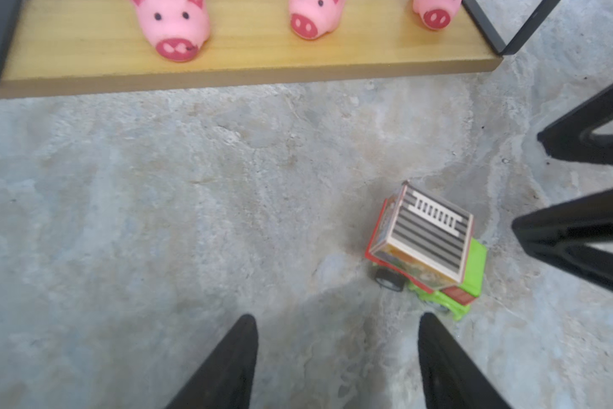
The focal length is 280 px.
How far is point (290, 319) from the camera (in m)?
0.114
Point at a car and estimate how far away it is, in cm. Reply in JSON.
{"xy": [426, 244], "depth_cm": 9.9}
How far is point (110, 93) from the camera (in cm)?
14.3
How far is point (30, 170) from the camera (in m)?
0.121
